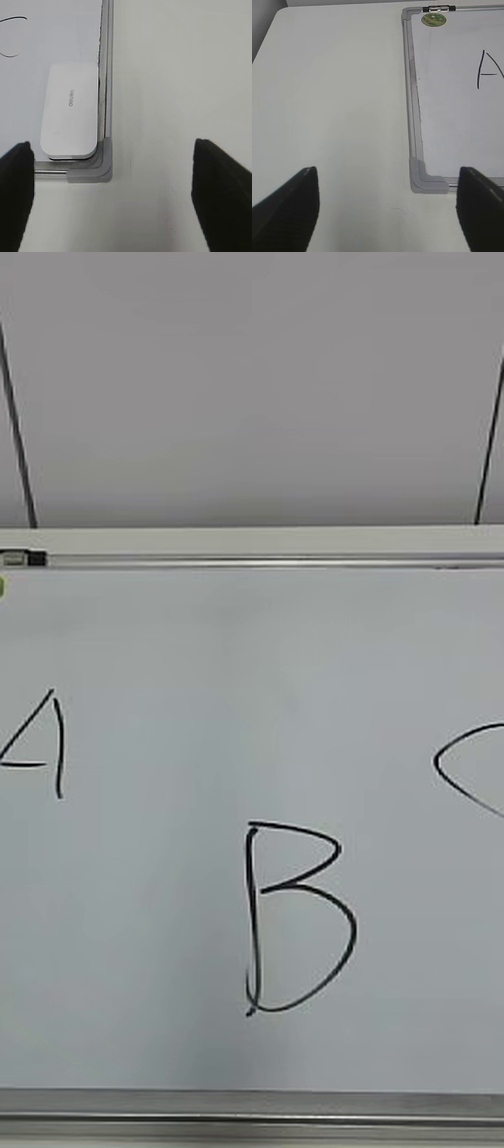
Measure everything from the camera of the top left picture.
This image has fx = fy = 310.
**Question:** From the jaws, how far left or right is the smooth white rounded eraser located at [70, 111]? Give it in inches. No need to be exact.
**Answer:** Probably 2 inches left.

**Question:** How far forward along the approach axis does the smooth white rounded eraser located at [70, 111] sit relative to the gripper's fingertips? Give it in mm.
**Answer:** That'd be 252 millimetres.

